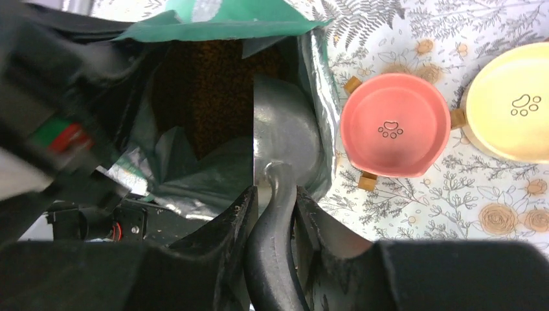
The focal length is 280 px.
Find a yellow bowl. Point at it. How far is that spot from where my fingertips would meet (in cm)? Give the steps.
Where the fingertips would meet: pixel (275, 193), depth ≈ 14.9 cm
Yellow bowl: pixel (505, 96), depth ≈ 32.3 cm
Ahead = object depth - fingertip depth = 32.3 - 14.9 = 17.4 cm
Right of the fingertips ≈ 26.8 cm
Down from the fingertips ≈ -9.0 cm
Distance = √(ahead² + right² + down²) = √(17.4² + 26.8² + (-9.0)²) = 33.2 cm
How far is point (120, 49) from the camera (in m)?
0.119
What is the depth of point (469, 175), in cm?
35.7
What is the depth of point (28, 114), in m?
0.065
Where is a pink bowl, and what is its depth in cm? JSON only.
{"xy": [395, 116], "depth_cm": 36.6}
